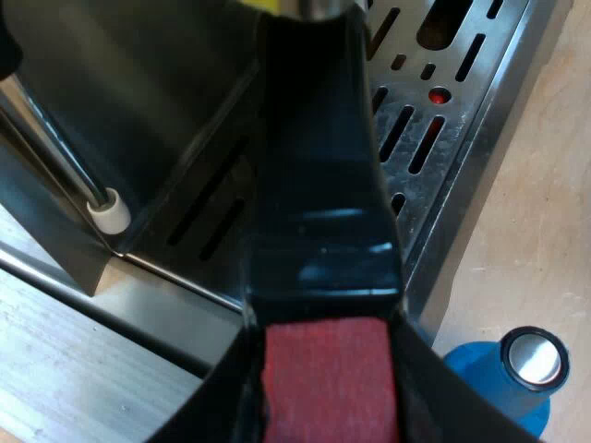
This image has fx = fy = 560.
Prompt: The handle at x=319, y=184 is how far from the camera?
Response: 9.8 cm.

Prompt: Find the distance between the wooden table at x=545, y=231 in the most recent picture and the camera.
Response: 30.2 cm.

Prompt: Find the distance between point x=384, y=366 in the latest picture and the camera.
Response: 8.7 cm.

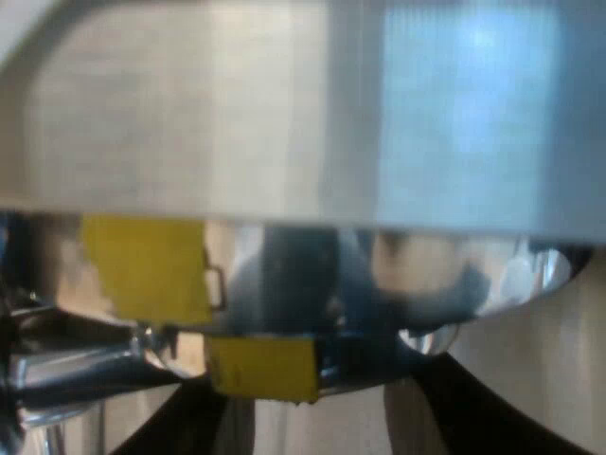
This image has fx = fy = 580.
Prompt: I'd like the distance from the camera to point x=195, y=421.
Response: 7.9 cm.

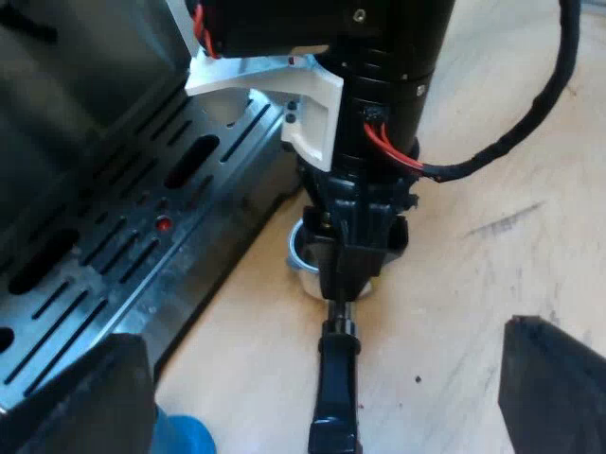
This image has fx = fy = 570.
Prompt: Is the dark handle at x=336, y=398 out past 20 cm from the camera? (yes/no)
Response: Yes.

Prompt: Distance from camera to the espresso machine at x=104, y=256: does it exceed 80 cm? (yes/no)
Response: No.

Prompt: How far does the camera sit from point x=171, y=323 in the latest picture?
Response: 35.3 cm.

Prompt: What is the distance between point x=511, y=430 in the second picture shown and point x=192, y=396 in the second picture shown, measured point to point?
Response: 4.4 cm.

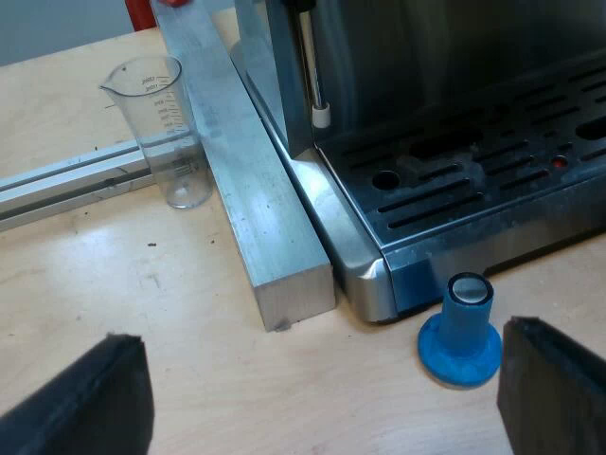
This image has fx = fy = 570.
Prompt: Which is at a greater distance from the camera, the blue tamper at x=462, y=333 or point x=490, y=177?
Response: Point x=490, y=177.

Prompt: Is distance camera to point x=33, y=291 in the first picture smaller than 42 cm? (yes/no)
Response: Yes.

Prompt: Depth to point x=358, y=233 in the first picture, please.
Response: 9.3 cm.

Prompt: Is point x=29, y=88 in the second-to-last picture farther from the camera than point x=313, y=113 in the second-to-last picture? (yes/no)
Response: Yes.

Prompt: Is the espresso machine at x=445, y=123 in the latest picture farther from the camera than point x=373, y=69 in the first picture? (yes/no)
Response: Yes.

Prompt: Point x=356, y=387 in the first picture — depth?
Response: 8.5 cm.

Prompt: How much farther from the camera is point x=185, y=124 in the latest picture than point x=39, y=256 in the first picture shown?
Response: 18.8 cm.

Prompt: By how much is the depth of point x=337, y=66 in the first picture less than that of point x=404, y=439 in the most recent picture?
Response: 21.8 cm.

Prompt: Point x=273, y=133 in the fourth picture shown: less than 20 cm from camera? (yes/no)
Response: No.

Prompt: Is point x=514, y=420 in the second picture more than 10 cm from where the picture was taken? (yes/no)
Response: No.

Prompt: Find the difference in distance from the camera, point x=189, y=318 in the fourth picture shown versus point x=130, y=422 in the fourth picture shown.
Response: 29.4 cm.

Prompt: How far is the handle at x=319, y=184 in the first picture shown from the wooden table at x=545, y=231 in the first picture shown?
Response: 24.0 cm.

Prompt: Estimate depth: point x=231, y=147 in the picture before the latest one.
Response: 41.1 cm.

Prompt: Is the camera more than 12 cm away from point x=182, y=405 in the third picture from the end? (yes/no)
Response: No.

